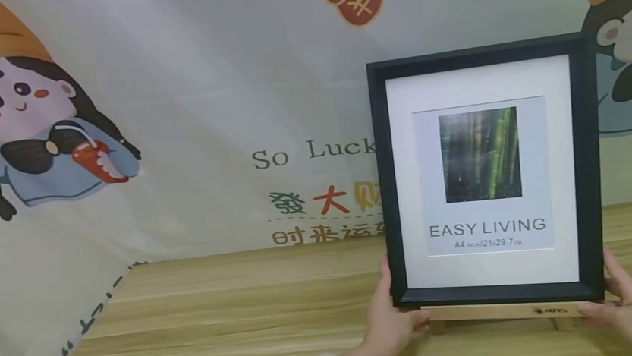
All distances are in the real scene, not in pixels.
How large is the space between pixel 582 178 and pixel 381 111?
24.2 centimetres

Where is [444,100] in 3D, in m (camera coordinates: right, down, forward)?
(0.151, -0.100, 0.460)

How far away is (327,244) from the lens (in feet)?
2.385

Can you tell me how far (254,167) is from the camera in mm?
595

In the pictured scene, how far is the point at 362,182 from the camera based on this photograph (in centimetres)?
61.4

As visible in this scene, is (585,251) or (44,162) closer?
(585,251)

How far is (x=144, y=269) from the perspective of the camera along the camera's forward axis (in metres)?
0.755

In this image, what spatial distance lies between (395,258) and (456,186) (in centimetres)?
12.3

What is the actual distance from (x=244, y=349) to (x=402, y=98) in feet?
1.396

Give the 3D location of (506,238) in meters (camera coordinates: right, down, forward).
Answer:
(0.229, 0.080, 0.453)

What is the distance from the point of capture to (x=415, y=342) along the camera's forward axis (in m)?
0.485

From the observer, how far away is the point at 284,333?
1.802ft

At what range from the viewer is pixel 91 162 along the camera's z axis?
63.1 cm

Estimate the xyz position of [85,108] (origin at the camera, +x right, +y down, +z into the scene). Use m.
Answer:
(-0.318, -0.106, 0.570)

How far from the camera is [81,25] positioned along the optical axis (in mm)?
481

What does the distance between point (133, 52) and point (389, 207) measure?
37.0 centimetres

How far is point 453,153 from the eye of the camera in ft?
1.511

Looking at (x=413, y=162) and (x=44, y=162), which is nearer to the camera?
(x=413, y=162)

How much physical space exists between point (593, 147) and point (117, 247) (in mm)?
751

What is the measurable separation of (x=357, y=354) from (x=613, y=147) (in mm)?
615

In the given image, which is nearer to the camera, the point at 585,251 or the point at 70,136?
the point at 585,251
